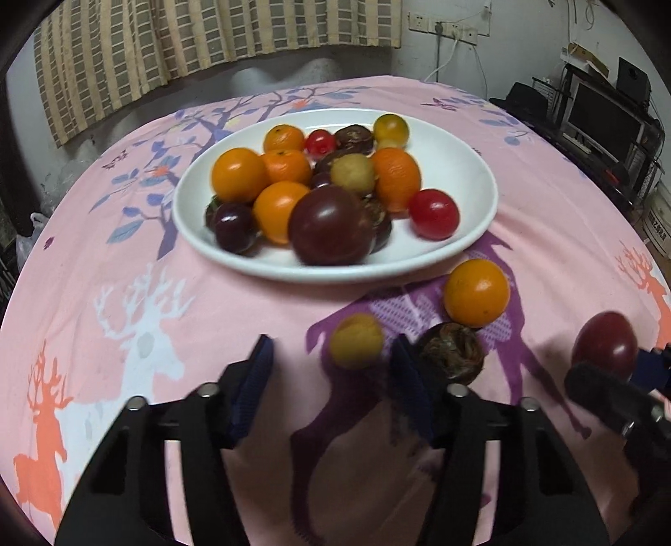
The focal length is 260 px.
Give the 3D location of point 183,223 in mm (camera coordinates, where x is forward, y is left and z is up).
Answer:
(139, 92, 33)

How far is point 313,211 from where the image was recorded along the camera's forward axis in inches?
4.23

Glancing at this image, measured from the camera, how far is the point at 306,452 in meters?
0.09

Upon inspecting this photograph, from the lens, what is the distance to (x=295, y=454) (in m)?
0.09

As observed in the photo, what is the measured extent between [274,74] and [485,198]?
36.75 inches

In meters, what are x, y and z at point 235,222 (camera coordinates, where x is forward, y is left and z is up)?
(0.128, 0.051, 0.028)

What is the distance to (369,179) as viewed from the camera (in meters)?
0.14

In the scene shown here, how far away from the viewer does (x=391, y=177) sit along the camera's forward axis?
0.482 ft

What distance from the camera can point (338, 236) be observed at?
0.356 ft

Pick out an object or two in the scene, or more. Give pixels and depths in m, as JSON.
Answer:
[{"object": "white oval ceramic plate", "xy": [469, 167], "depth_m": 0.185}, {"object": "glossy orange round fruit", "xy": [477, 292], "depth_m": 0.106}, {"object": "brown rough-skinned fruit", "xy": [455, 353], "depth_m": 0.103}, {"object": "small dull yellow round fruit", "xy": [357, 340], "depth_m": 0.106}]

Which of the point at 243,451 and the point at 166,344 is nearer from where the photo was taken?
the point at 243,451

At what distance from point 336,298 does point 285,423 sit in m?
0.07

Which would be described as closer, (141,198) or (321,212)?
(321,212)

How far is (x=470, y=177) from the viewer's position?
0.593ft

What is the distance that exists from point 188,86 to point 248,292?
987mm

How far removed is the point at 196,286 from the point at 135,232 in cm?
12.3

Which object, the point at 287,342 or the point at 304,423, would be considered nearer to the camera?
the point at 304,423

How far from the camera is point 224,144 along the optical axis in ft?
0.73
